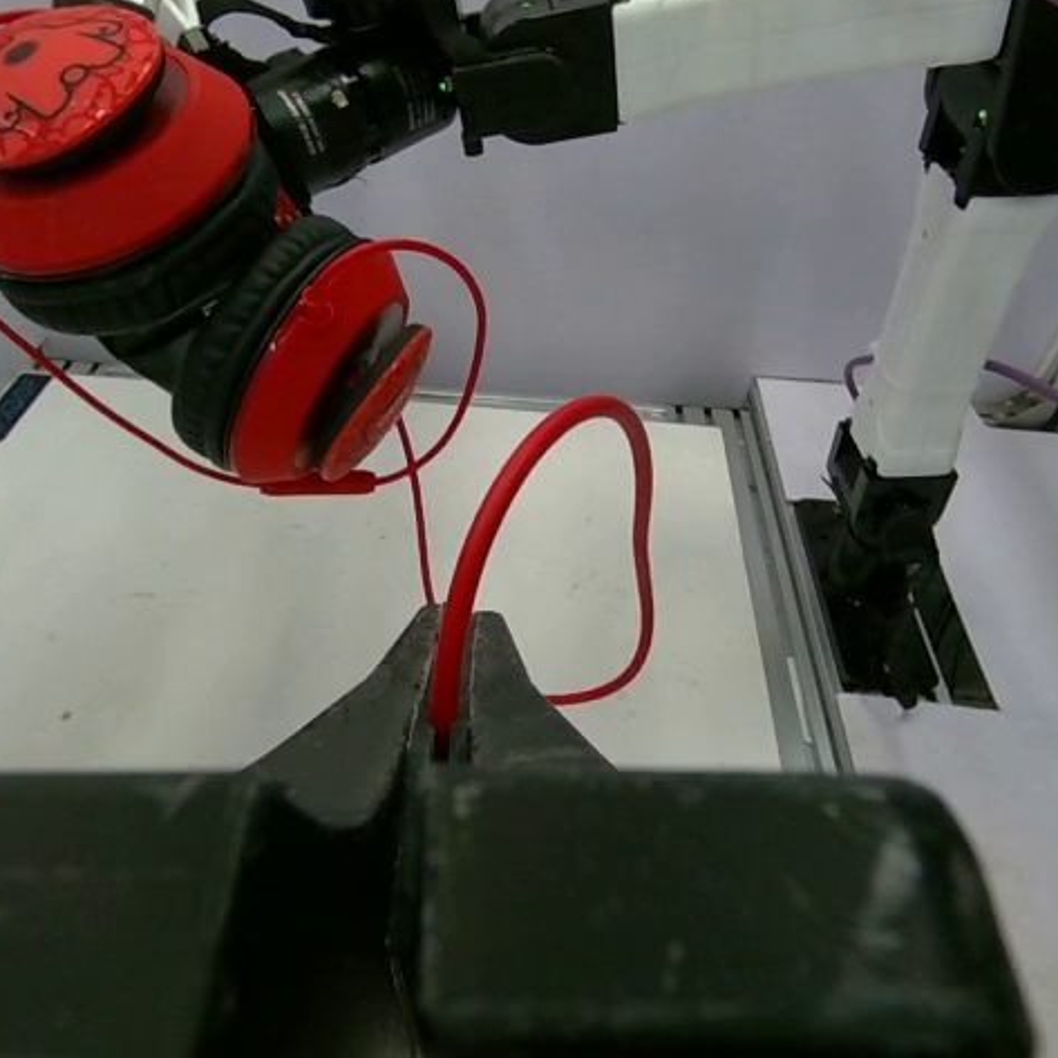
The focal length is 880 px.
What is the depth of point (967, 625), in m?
0.690
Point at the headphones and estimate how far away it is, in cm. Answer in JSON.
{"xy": [130, 213], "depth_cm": 22.1}
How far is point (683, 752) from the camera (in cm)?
58.9
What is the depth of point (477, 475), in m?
0.789
